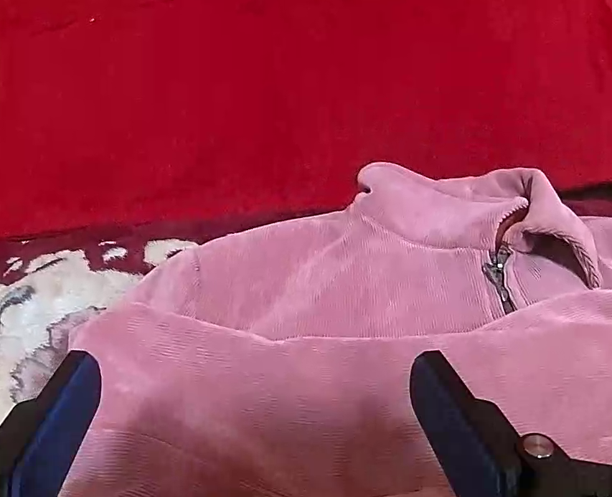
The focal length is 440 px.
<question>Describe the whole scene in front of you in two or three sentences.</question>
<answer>A pink ribbed garment with a collar and a zipper lies in front of the gripper, with part of it folded over. Behind it is a large expanse of plain red fabric, and a patterned fabric in white, grey and dark red shows at the left.</answer>
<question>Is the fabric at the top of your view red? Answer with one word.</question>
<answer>Yes</answer>
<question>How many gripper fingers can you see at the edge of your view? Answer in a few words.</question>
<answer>Two gripper fingers.</answer>
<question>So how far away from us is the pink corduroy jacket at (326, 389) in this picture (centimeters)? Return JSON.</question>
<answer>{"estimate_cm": 17.8}</answer>
